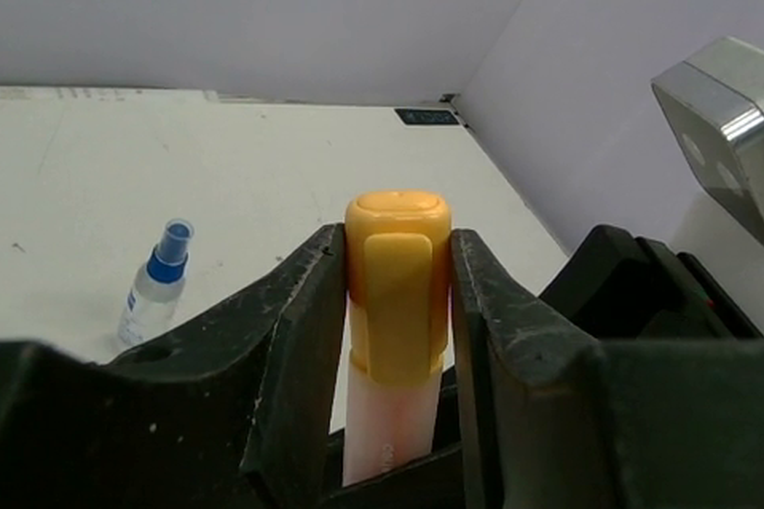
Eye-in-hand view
how far is the hand from the marker seen at 396,310 at the finger tips
In millimeters, please. Answer: approximately 18 millimetres
